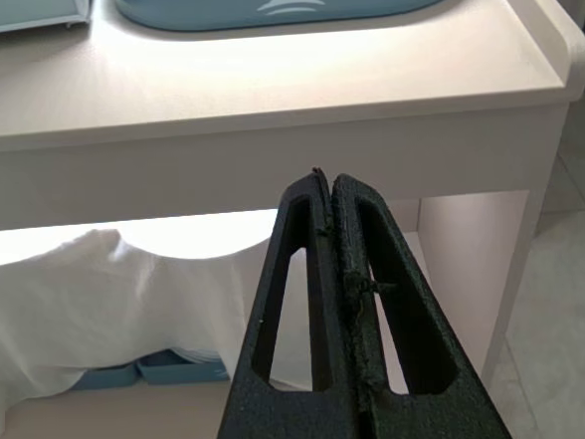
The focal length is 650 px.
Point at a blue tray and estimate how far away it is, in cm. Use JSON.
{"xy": [99, 379], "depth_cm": 87.5}
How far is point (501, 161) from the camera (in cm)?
51.8
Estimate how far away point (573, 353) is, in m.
1.31
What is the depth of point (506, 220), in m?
0.61
